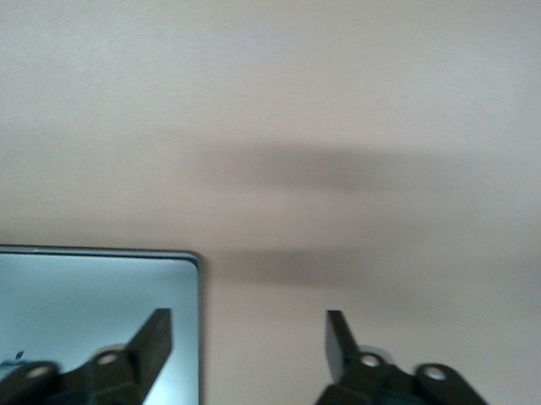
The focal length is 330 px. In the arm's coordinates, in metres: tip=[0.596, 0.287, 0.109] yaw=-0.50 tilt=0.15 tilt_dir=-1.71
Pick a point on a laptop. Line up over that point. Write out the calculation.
Laptop: at (72, 303)
Spot straight below the gripper: (250, 242)
Offset right in the picture ~ -0.147 m
Offset up in the picture ~ -0.047 m
Picture right, in the arm's axes = (cos(yaw), sin(yaw)) = (cos(-0.50), sin(-0.50)) = (0.878, -0.479)
Picture up, in the arm's axes = (-sin(yaw), cos(yaw)) = (0.479, 0.878)
Move = offset right * picture right + offset up * picture up = -0.147 * (0.878, -0.479) + (-0.047) * (0.479, 0.878) = (-0.152, 0.029) m
Goal = tip + move = (0.596, 0.287) + (-0.152, 0.029) = (0.444, 0.316) m
Length of the move = sqrt((-0.152)**2 + 0.029**2) = 0.155 m
Lined up to begin with (within 0.02 m)? 0.155 >= 0.02, so no
